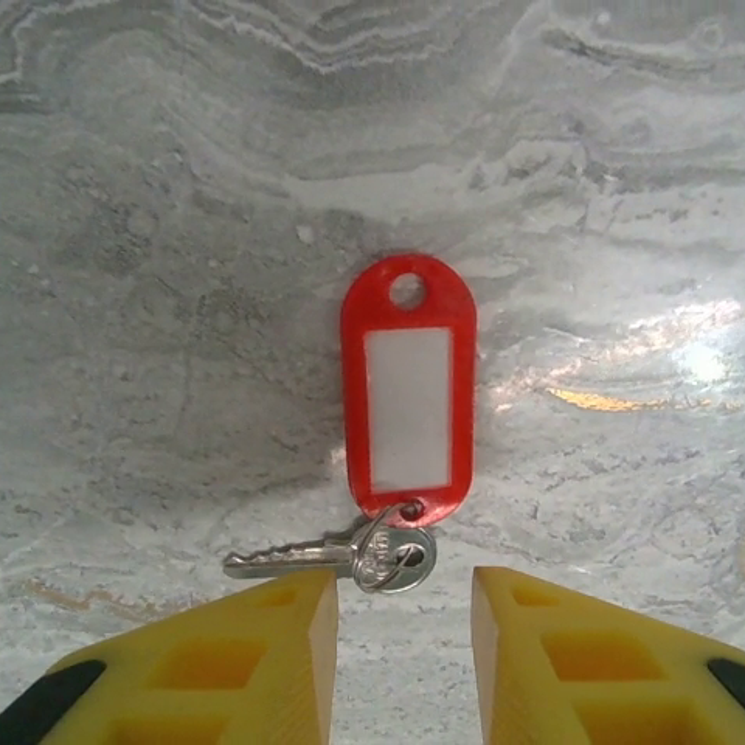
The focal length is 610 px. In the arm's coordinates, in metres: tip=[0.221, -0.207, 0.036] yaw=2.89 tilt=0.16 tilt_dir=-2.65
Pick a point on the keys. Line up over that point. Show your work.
Keys: pixel (410, 388)
Spot straight below the gripper: (388, 523)
Error right in the image: about 0.004 m
Error up in the image: about 0.026 m
Image right, in the arm's axes = (cos(yaw), sin(yaw)) = (cos(2.89), sin(2.89)) = (-0.969, 0.249)
Image up, in the arm's axes = (-sin(yaw), cos(yaw)) = (-0.249, -0.969)
Move = error right * image right + error up * image up = 0.004 * (-0.969, 0.249) + 0.026 * (-0.249, -0.969) = (-0.010, -0.024) m
Target = tip + move = (0.221, -0.207) + (-0.010, -0.024) = (0.211, -0.231) m
Distance to move = sqrt((-0.010)^2 + (-0.024)^2) = 0.026 m
Lined up before moving (within 0.02 m)? 0.026 >= 0.02, so no
